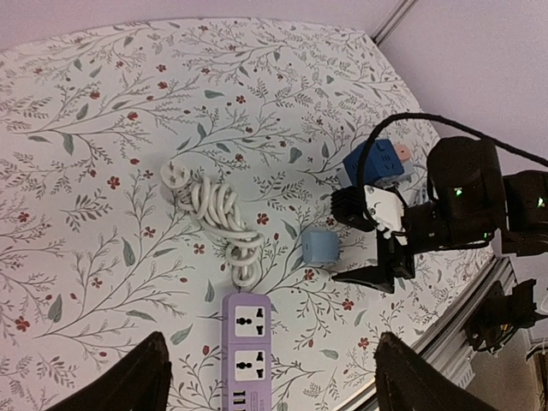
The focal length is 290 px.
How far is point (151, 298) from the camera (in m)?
0.296
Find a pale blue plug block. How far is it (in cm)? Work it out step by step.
Position in the image: (320, 244)
Endpoints: (302, 246), (338, 246)
Size in pixels = 338 − 302 = 36 px
Physical size ≈ 4.8 cm
Depth = focal length × physical size ÷ size in pixels = 290 × 4.8 ÷ 36 = 38.7 cm
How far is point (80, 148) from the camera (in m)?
0.323
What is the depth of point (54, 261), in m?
0.265
